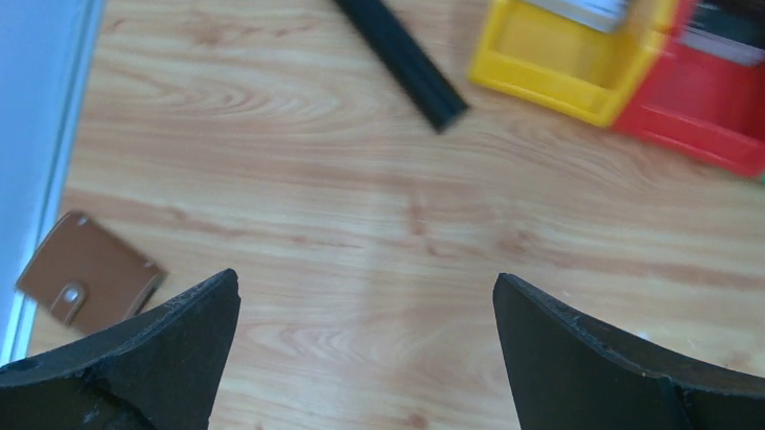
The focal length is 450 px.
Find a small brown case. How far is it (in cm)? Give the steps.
Location: (89, 277)
Opposite edges: (61, 320), (118, 238)
Size in the image = sqrt((118 - 61)^2 + (320 - 238)^2) = 100 px
True size: about 8.2 cm
Depth = focal length * true size / size in the image = 450 * 8.2 / 100 = 36.9 cm
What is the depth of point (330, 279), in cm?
38.6
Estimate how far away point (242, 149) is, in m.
0.405
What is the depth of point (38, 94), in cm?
42.3
